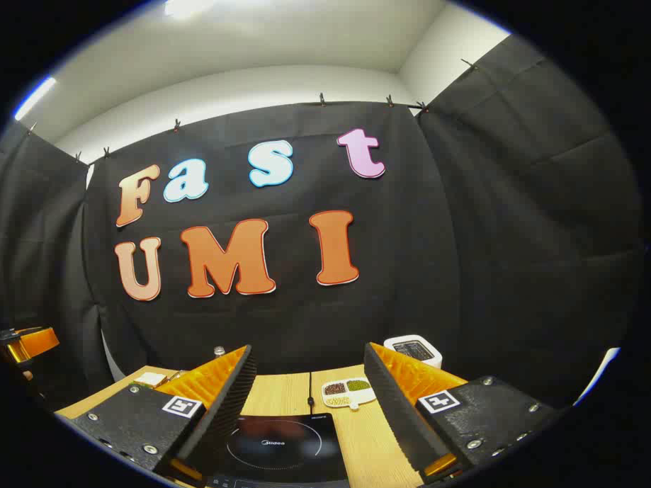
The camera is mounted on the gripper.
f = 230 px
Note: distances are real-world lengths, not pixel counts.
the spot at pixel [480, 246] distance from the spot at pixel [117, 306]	1696 mm
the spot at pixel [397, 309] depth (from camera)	864 mm
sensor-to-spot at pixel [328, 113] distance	1007 mm
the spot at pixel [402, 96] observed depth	1160 mm
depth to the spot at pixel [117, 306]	723 mm
